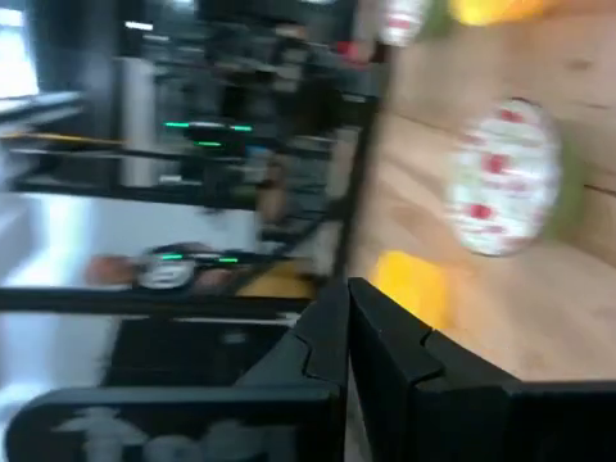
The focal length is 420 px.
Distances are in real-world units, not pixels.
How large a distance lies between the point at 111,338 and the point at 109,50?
2.184m

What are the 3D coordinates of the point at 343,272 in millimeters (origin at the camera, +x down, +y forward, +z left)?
(78, 783, -66)

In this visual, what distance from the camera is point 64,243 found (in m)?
2.827

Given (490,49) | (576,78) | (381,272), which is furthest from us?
(381,272)

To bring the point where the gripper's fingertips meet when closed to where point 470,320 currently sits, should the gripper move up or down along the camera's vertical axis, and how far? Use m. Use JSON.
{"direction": "down", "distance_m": 0.072}

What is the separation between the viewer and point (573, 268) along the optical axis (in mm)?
305

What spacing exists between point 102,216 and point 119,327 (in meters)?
1.067

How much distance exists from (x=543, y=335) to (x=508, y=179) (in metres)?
0.131

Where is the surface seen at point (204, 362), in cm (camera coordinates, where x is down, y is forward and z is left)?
(103.5, 329.2, 81.1)

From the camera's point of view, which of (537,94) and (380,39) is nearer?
(537,94)

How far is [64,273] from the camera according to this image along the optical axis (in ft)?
9.294

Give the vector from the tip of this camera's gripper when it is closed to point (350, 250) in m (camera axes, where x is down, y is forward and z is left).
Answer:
(0.018, 0.661, -0.067)

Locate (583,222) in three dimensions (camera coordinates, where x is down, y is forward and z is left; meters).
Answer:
(-0.006, 0.300, -0.202)

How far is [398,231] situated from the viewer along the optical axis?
1.953ft

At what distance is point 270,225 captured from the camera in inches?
74.80

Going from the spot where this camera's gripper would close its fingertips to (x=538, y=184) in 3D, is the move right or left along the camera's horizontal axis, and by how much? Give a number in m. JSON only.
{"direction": "right", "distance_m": 0.164}

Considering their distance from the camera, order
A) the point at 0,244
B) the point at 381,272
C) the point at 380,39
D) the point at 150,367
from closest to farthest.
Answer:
the point at 381,272 < the point at 380,39 < the point at 0,244 < the point at 150,367

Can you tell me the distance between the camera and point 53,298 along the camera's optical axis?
0.690m

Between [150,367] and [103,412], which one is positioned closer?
[103,412]

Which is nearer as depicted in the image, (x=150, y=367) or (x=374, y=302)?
(x=374, y=302)

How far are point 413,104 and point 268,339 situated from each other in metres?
3.333

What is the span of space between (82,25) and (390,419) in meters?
2.953

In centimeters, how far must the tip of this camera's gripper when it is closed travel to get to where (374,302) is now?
2.1

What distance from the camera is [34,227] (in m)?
2.772

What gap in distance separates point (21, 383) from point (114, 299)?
3294 millimetres

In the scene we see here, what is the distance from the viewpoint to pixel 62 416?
0.107 feet

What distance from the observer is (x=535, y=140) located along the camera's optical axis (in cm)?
31.5
